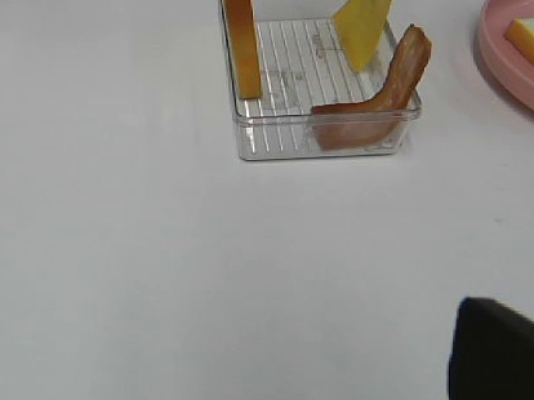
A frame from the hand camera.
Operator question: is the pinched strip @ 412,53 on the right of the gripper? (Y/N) Y.
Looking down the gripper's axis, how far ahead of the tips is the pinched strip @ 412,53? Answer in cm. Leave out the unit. 35.9
